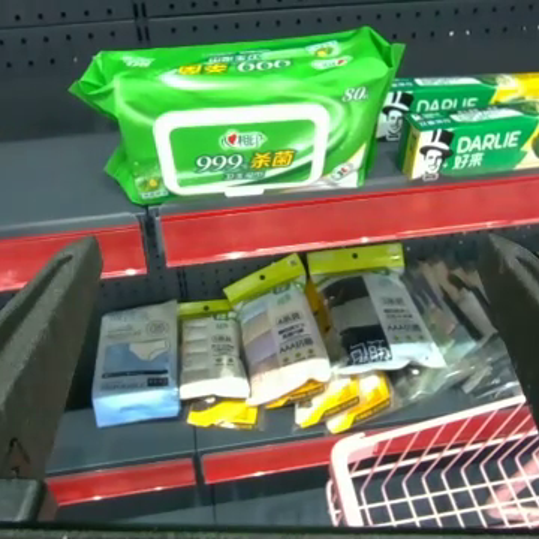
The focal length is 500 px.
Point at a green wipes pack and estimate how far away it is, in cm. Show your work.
Location: (246, 117)
Edge pixels: (234, 44), (249, 193)
Size in pixels = √((249 - 234)² + (193 - 44)²) = 150 px
Physical size ≈ 10.5 cm
Distance = focal length · physical size / size in pixels = 500 · 10.5 / 150 = 35.0 cm
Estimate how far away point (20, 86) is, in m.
0.559
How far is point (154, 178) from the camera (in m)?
0.358
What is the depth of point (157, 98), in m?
0.309
